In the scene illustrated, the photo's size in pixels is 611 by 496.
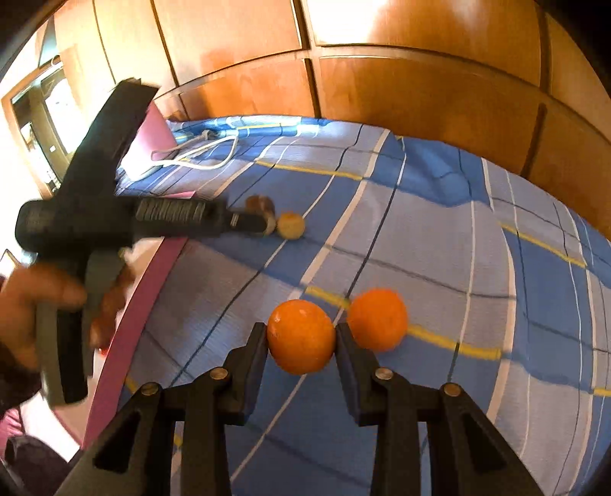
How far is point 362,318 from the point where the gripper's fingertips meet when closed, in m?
0.04

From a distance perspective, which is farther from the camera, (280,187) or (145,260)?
(280,187)

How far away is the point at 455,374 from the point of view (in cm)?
12.2

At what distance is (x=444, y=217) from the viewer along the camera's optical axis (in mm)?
206

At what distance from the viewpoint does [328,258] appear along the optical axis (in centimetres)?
20.1

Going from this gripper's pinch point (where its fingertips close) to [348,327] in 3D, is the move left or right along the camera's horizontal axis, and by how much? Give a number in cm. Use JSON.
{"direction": "right", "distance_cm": 2.2}

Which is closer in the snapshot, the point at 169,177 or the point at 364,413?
the point at 364,413

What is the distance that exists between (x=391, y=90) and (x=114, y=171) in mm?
377

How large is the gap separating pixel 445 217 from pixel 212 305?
23.8 centimetres

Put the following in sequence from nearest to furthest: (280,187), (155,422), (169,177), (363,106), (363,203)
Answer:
(155,422) < (363,203) < (280,187) < (363,106) < (169,177)

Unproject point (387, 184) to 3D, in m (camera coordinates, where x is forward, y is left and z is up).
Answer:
(0.247, -0.101, 0.095)

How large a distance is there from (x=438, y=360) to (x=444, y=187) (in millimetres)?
199

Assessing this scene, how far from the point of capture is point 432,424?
0.06 m

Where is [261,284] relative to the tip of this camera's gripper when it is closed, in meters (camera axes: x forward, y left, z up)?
(0.064, 0.033, 0.021)

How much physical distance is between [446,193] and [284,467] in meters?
0.30

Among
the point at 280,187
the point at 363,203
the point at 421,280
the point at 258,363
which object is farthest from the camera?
the point at 280,187

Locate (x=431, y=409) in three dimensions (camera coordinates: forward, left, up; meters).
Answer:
(0.061, -0.045, -0.050)

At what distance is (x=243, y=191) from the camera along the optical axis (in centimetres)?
28.4

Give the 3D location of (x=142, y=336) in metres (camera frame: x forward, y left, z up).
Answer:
(0.172, 0.144, -0.064)

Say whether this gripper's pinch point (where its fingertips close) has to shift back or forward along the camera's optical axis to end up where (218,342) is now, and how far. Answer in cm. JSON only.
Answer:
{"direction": "forward", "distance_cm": 3.4}

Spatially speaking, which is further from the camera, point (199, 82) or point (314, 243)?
point (199, 82)

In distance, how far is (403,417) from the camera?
5.3 cm

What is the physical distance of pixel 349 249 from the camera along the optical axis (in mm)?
203

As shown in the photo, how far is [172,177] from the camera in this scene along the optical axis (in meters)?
0.36

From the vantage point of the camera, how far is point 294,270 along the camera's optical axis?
19.8cm

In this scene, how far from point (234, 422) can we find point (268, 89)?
497 millimetres
